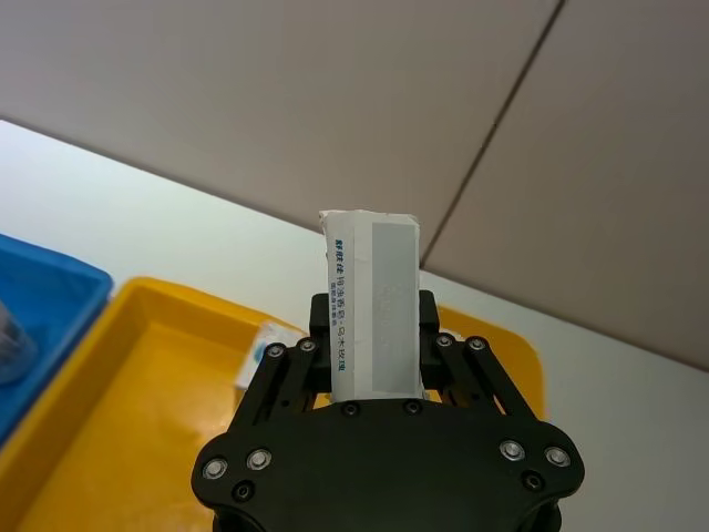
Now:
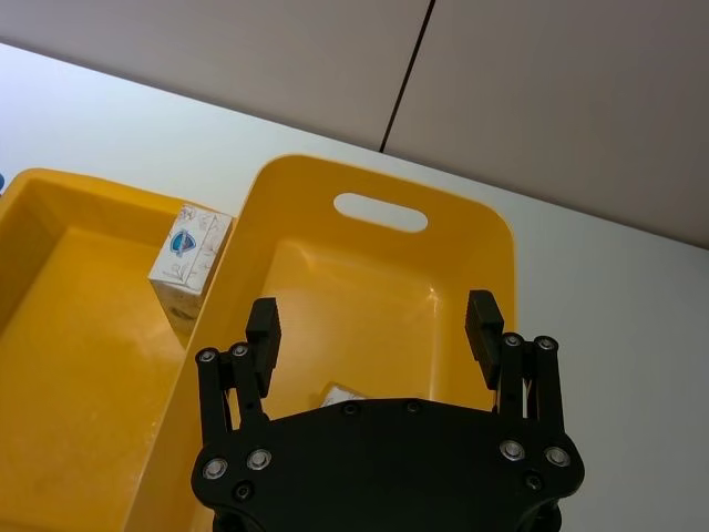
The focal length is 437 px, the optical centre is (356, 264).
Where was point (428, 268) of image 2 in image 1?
hidden
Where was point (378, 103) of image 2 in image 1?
[424, 228]
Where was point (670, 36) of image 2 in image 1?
[678, 203]
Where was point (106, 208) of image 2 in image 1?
[194, 313]
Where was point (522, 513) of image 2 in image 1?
on the gripper
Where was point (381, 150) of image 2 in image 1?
[421, 266]
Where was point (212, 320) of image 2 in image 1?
hidden
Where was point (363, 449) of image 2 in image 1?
on the gripper
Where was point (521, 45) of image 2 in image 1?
[552, 198]
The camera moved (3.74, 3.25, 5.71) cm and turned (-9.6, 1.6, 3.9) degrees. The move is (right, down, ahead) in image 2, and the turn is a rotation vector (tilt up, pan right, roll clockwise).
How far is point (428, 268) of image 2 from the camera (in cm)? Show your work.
Match in image 1: hidden, so can't triangulate
Estimated depth: about 41.6 cm
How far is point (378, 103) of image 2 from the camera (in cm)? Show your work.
Match in image 1: (424, 228)
Lens distortion: small
With the camera's turn undone = (424, 228) rotated by (9.6, -1.6, -3.9) degrees = (408, 149)
Disparity in y = 149 - 103 = 46 px
Pixels from centre = 149 - 264 = -115 px
Depth = (focal length * move down - pixels from centre * move ahead) / disparity = (437 * 3.25 - (-115) * 5.71) / 46 = (1420.25 - (-656.65)) / 46 = 2076.9 / 46 = 45.1 cm
